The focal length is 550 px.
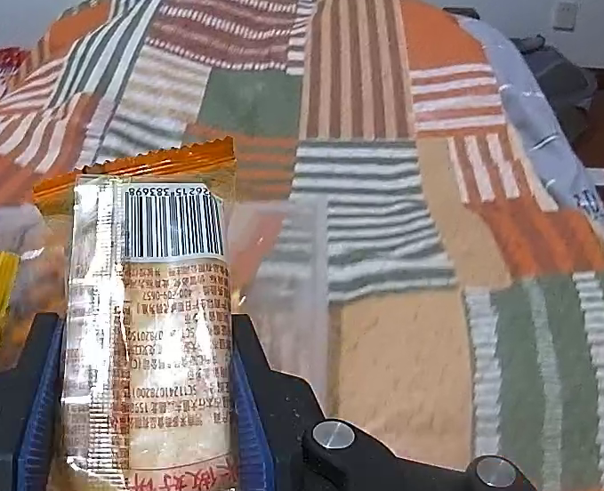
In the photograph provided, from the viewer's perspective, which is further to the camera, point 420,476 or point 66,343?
point 66,343

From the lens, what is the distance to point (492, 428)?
0.811 feet

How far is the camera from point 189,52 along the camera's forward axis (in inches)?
24.15

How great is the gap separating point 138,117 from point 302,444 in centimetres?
51.8

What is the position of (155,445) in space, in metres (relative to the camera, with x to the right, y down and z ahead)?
(-0.024, 0.036, 0.092)

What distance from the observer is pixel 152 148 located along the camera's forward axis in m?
0.532

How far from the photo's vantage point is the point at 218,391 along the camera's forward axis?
0.329 ft

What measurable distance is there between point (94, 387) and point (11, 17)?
5.699ft

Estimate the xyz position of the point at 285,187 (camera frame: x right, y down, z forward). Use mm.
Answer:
(-15, -54, 517)

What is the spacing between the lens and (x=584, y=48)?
5.380ft

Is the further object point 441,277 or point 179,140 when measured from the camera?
point 179,140

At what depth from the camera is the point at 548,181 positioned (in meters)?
0.518

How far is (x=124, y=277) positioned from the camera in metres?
0.109

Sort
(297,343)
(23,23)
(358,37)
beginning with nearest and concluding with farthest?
1. (297,343)
2. (358,37)
3. (23,23)

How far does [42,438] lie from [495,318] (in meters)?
0.251

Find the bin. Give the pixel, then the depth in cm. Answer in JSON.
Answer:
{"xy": [301, 268], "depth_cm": 34.8}

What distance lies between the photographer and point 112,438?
0.091m

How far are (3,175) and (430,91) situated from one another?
45.8 cm
